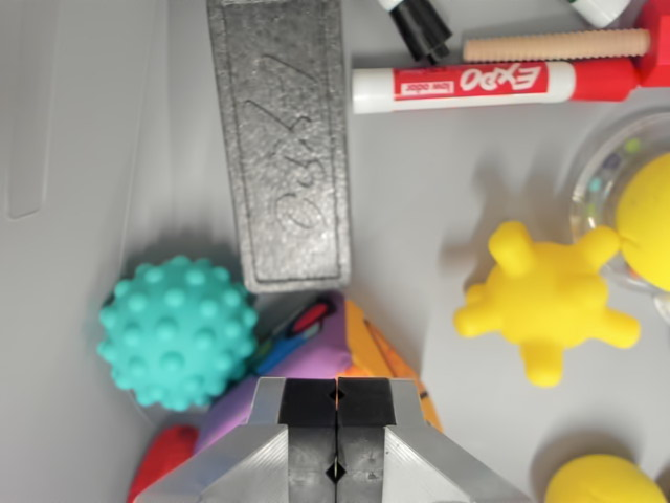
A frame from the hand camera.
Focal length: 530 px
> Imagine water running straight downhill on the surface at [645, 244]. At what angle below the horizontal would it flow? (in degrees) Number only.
48
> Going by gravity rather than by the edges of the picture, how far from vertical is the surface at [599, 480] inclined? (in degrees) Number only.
15
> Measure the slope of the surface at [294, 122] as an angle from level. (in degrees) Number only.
3
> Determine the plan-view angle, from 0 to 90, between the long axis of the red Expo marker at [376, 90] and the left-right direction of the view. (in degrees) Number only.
3
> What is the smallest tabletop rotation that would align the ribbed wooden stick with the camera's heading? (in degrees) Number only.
89
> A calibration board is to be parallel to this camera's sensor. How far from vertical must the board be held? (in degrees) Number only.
72
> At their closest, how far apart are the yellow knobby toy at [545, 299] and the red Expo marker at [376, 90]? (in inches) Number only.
1.9
